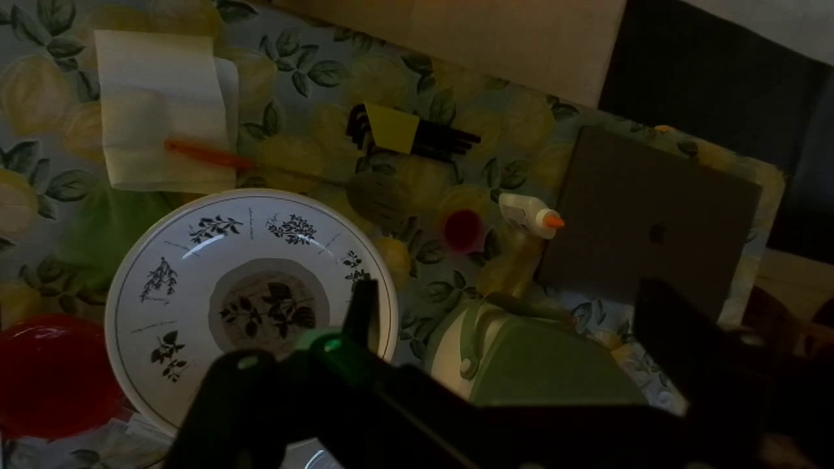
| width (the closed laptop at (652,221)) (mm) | 251 |
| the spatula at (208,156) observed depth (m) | 0.578 |
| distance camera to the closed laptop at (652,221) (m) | 0.774 |
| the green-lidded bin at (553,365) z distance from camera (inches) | 20.0 |
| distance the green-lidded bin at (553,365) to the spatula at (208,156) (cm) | 46.6 |
